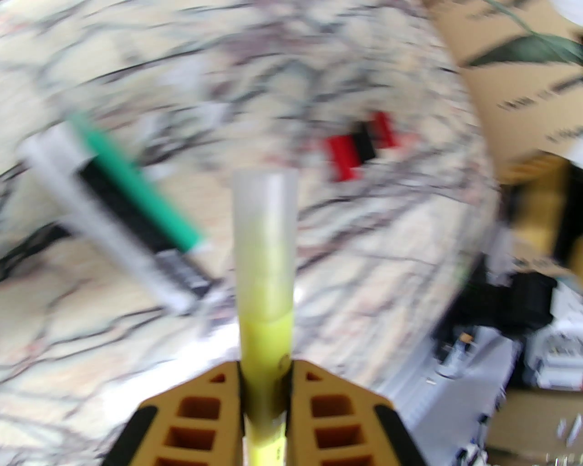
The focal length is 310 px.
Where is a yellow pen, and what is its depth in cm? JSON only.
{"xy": [264, 193], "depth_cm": 6.2}
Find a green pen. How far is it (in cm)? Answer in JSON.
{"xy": [110, 159], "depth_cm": 15.1}
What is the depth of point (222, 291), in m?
0.192
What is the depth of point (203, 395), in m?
0.068
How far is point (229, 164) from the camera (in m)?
0.200
